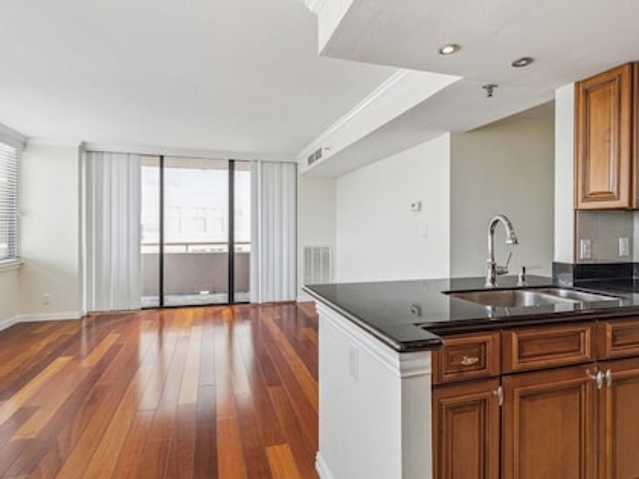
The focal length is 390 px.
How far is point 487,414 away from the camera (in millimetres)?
1417

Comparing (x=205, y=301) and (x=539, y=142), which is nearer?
(x=539, y=142)

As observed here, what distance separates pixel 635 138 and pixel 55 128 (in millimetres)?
5522

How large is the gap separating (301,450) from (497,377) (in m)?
1.31

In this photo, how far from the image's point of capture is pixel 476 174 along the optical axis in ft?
11.6

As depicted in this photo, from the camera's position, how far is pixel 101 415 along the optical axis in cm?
268

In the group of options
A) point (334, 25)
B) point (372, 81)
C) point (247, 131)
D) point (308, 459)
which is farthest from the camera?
point (247, 131)

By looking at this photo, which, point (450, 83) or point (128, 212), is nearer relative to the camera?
point (450, 83)

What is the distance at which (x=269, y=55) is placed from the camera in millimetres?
2609

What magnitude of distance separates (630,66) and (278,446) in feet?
9.20

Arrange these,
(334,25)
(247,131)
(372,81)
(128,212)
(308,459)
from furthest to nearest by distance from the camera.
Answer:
(128,212)
(247,131)
(372,81)
(308,459)
(334,25)

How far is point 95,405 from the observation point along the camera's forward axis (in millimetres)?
2850

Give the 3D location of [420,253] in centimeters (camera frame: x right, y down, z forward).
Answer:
(105, 14, 403)

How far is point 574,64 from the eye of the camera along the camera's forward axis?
1971mm

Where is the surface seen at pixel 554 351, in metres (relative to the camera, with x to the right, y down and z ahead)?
(0.92, 0.43, 1.52)

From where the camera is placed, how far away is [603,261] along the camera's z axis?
2.38 metres

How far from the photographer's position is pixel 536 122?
369cm

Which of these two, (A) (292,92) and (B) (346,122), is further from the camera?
(B) (346,122)

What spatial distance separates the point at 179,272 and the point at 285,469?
484cm

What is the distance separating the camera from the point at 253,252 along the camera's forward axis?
634cm

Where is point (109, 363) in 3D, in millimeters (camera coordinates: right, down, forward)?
(-1923, 1132, 3695)

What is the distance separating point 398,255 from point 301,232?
95.9 inches

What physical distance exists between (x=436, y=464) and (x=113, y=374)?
9.91 ft
